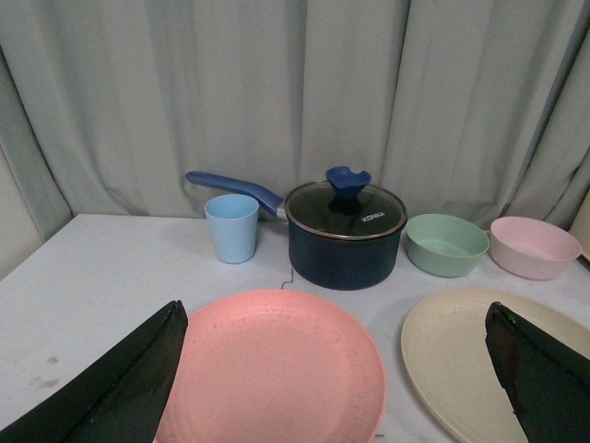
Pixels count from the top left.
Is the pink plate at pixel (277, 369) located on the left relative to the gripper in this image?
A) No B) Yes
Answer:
B
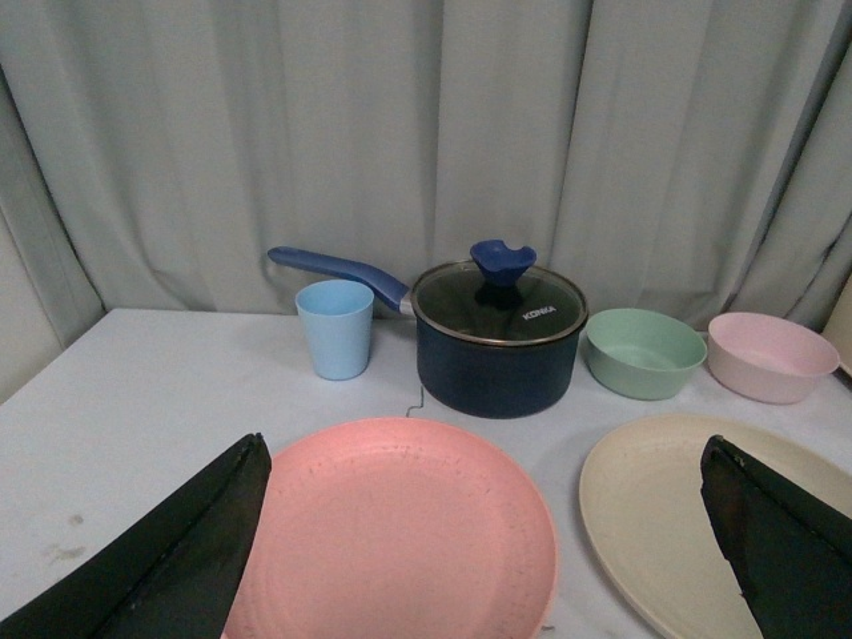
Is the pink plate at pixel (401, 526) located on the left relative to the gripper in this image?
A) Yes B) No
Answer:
A
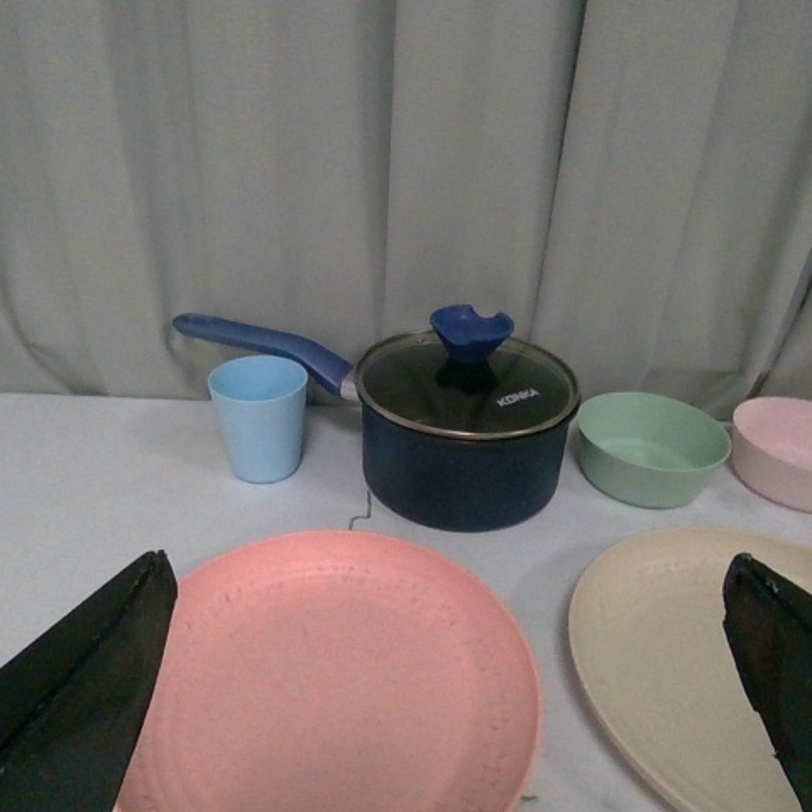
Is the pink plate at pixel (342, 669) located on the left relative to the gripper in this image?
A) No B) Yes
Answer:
B
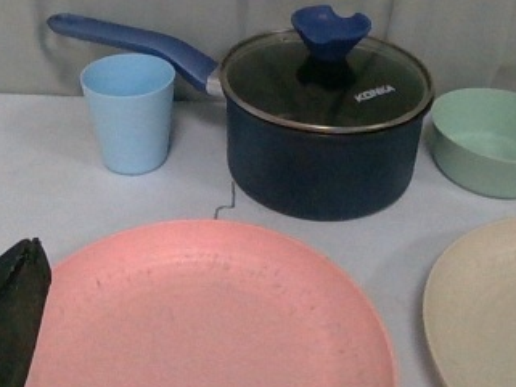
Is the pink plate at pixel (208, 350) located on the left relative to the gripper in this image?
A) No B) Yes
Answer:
B
